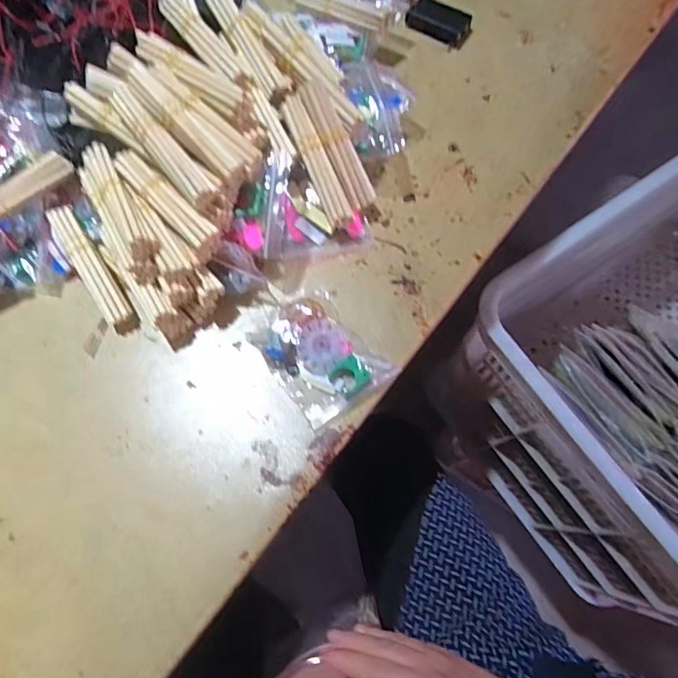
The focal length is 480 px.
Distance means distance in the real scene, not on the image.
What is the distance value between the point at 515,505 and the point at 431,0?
0.655 meters

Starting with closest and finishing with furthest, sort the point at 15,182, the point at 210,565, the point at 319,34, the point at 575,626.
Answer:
1. the point at 210,565
2. the point at 15,182
3. the point at 319,34
4. the point at 575,626

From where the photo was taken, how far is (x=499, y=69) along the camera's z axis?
480 mm

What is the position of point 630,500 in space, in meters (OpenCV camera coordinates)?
(0.257, 0.144, 0.433)

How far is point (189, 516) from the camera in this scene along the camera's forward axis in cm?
33.7

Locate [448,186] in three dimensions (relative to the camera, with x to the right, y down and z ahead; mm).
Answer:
(95, -133, 433)

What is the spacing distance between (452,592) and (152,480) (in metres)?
0.319

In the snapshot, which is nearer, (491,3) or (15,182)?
(15,182)

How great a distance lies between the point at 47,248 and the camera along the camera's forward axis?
0.393m

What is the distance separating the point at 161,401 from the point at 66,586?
0.142 m

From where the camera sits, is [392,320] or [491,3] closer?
[392,320]

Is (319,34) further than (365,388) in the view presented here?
Yes

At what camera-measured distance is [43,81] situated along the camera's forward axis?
37.8 centimetres

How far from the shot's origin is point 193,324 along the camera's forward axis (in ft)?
1.253

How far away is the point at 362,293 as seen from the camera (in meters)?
0.399

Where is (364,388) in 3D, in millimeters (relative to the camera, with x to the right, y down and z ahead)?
(18, 38, 361)

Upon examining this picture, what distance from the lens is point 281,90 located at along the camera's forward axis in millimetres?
387

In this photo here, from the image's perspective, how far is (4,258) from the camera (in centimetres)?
39.1

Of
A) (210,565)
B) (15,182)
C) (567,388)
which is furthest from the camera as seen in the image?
(567,388)

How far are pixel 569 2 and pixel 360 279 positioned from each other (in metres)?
0.374

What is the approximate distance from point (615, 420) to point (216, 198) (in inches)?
20.05

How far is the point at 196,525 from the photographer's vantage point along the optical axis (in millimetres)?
335

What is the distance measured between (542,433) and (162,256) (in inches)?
16.64
